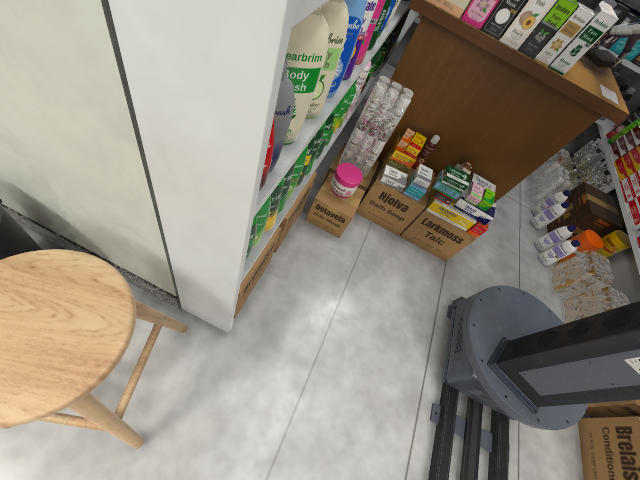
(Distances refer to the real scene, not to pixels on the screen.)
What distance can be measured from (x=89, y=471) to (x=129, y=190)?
73.0 centimetres

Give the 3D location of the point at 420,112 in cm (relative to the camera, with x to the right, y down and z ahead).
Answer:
(40.7, -51.7, 125.1)

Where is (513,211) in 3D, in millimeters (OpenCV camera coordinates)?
(1144, -168, 1825)

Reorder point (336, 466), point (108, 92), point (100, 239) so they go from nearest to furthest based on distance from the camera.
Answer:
point (108, 92) → point (100, 239) → point (336, 466)

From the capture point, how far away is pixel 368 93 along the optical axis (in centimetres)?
202.7

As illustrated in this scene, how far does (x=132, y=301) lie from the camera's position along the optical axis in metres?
0.576

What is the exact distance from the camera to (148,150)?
0.441 m

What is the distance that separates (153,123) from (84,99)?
11.1 centimetres

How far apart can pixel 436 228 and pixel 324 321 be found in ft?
2.066

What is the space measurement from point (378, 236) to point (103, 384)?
1119 millimetres

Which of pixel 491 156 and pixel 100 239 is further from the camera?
pixel 491 156

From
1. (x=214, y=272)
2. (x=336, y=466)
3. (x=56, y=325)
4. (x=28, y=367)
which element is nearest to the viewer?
(x=28, y=367)

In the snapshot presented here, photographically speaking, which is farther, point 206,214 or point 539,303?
point 539,303

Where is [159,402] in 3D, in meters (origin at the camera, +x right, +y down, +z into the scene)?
(-0.454, 0.459, 0.873)

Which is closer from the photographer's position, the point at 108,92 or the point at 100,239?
the point at 108,92

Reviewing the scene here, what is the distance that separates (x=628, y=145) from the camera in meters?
1.691

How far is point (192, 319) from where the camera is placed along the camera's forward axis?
1.010m

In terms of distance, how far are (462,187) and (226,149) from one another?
1045 mm

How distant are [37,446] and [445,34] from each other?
165.5 centimetres

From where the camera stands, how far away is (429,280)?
1.378 m

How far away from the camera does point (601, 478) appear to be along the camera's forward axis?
3.504 feet

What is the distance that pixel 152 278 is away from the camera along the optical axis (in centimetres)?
89.4

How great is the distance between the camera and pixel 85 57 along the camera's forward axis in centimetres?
35.5
